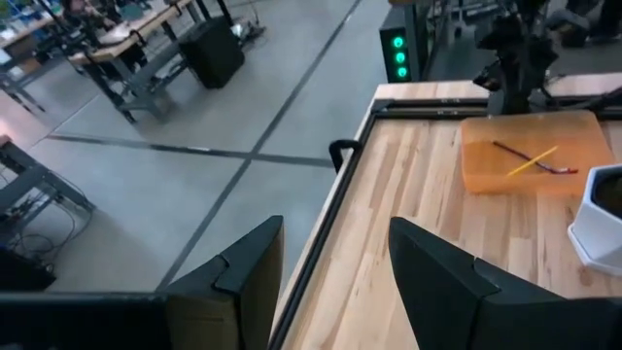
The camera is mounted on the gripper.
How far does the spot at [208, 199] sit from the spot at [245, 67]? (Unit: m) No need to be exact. 2.2
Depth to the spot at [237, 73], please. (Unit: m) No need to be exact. 3.8
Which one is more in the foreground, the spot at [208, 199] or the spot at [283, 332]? spot at [283, 332]
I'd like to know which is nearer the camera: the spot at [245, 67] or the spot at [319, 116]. spot at [319, 116]
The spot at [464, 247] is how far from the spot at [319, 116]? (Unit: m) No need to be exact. 2.2
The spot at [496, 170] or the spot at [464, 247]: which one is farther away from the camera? spot at [496, 170]
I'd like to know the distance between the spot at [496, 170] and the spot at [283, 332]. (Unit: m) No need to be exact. 0.6
